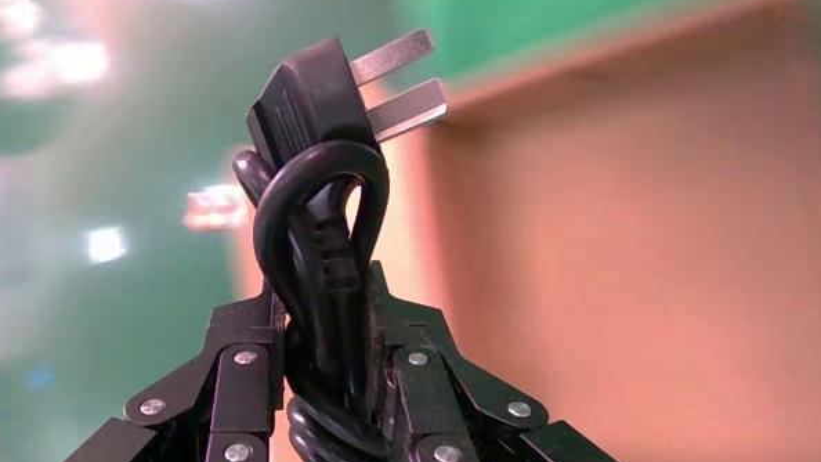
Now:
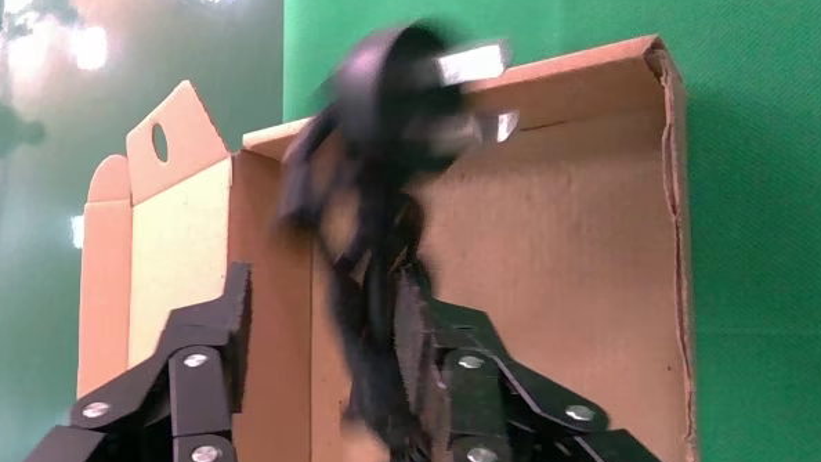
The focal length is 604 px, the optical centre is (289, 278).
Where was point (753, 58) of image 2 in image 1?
out of view
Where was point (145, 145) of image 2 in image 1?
hidden
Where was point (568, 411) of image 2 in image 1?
on the gripper
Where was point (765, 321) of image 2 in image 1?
out of view
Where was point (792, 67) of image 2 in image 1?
out of view
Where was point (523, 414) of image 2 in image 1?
on the gripper
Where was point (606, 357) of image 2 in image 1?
out of view
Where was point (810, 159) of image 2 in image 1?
out of view
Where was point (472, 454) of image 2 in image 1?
on the gripper
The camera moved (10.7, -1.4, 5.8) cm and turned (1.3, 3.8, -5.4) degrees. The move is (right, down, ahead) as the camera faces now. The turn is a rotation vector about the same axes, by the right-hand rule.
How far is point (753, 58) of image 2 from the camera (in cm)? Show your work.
Same point in image 1: out of view, so can't triangulate
Depth by eye ≈ 20.1 cm
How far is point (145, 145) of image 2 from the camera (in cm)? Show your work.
Same point in image 1: hidden, so can't triangulate
Depth by eye ≈ 38.4 cm
